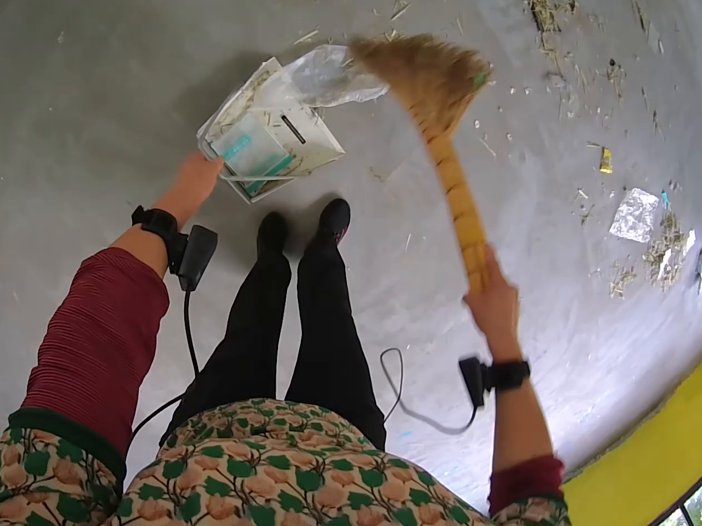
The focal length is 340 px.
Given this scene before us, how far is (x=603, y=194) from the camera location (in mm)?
1123

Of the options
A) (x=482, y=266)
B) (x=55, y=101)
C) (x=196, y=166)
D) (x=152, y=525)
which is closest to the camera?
(x=152, y=525)

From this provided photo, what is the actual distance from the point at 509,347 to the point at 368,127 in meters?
0.784

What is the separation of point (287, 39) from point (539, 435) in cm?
104.3

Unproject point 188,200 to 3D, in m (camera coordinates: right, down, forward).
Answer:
(-0.188, -0.074, 0.363)

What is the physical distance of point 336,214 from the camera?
101.9 cm

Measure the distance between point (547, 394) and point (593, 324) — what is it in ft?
1.460

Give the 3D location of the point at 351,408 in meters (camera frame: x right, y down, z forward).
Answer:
(0.003, 0.248, 0.548)

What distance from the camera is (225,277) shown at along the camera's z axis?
3.502 feet

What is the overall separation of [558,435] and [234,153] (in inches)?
94.00

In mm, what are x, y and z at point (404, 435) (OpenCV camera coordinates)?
(291, 889, 1596)

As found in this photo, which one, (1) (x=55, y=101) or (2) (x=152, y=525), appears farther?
(1) (x=55, y=101)

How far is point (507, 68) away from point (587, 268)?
0.919 metres

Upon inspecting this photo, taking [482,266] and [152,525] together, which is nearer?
[152,525]

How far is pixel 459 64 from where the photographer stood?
626 millimetres

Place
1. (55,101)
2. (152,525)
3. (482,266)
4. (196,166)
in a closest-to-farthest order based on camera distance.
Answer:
(152,525)
(196,166)
(482,266)
(55,101)

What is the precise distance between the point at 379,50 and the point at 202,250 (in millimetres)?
605

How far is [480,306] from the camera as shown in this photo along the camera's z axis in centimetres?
42.1

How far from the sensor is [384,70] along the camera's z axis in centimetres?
64.3

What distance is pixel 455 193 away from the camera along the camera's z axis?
52.2 centimetres

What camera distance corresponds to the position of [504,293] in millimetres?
421

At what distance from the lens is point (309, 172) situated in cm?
96.2
